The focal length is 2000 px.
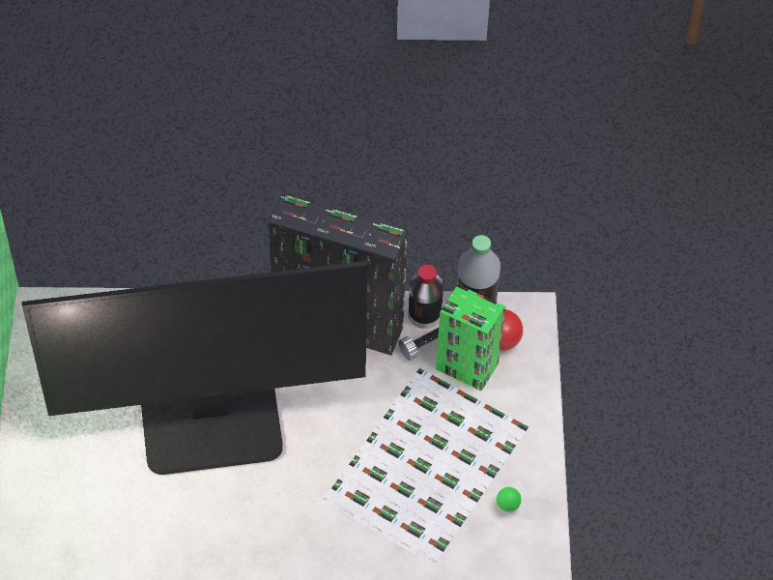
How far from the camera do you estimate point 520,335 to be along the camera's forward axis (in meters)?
3.319

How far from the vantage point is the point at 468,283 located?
10.737 feet

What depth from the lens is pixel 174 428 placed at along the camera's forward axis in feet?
10.649

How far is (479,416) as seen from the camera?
3.280 metres

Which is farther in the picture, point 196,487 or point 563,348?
point 563,348

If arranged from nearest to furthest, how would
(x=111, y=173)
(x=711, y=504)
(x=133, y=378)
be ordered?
1. (x=133, y=378)
2. (x=711, y=504)
3. (x=111, y=173)

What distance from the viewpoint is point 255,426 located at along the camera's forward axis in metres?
3.250

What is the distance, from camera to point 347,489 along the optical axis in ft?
10.494

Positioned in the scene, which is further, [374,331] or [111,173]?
[111,173]

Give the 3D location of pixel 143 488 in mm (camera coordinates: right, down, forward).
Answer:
(-388, 317, 3194)

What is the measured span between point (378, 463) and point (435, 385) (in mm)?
176

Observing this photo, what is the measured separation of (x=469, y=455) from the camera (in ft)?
10.621

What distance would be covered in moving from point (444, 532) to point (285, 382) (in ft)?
1.137

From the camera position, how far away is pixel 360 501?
318.7 cm

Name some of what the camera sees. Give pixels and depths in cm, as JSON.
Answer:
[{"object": "box", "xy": [470, 337], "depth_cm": 319.8}]

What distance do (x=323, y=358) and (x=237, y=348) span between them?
0.476 feet

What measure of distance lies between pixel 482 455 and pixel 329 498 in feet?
0.847

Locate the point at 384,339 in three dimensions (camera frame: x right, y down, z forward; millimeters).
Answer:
(-4, 82, 3311)
